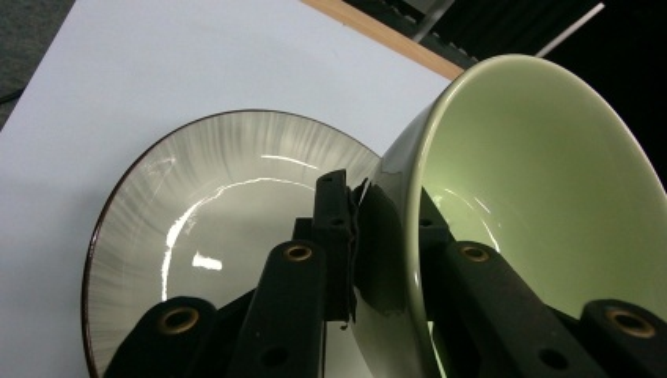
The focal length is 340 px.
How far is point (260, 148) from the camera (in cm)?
19.2
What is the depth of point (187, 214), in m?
0.157
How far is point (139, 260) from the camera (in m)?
0.132
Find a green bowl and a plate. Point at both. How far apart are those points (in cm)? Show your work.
Green bowl: pixel (537, 180), depth ≈ 17.2 cm
Plate: pixel (213, 213), depth ≈ 16.7 cm
Difference across the image ≈ 16.3 cm
Depth difference = 17.2 − 16.7 = 0.5 cm
Total distance = √(difference across the image² + depth difference²) = √(16.3² + 0.5²) = 16.3 cm
